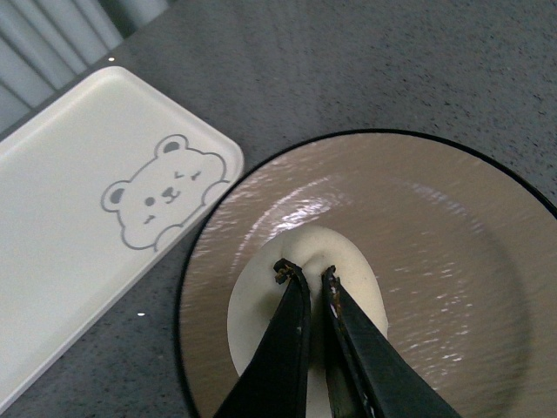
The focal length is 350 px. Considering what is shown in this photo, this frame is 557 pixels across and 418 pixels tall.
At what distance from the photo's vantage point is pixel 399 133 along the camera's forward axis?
23.1 centimetres

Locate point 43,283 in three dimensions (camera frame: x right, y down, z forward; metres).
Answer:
(-0.202, 0.060, 0.297)

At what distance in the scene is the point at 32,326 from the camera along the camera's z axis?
0.277m

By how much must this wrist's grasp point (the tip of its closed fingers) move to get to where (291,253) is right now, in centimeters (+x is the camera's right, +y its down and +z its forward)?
(-0.5, -0.9, 0.4)

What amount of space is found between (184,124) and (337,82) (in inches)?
6.28

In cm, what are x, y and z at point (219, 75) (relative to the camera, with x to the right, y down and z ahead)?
(-6.5, -15.5, 38.7)

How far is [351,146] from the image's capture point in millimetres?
239

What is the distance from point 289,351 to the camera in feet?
0.227

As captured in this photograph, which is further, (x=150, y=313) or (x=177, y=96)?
(x=177, y=96)

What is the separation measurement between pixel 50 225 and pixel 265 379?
0.347m

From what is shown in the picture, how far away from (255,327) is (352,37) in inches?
13.96

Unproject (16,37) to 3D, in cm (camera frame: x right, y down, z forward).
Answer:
(-29.4, -19.8, 38.7)

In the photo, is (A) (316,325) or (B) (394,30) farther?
(B) (394,30)

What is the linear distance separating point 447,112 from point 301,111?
12.7 cm

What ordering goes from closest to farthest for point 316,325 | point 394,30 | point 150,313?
point 316,325 → point 150,313 → point 394,30

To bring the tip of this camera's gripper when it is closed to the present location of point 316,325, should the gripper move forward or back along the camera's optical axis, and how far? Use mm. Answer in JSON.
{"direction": "back", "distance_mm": 20}

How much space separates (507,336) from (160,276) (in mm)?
234

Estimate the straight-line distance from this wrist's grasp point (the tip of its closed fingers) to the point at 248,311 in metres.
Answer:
0.021

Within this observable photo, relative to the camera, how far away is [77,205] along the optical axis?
13.21 inches

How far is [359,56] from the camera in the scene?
13.76 inches

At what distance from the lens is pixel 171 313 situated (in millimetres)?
257

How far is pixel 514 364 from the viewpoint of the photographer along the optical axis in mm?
170

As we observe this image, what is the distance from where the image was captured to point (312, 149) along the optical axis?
24.3cm

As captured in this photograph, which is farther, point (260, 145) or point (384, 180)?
point (260, 145)

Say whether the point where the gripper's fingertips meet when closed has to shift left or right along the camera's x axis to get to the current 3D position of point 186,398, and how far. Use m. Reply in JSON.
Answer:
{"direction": "left", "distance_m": 0.056}

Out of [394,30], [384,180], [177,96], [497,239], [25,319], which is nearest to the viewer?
[497,239]

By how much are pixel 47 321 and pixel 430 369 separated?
0.282 m
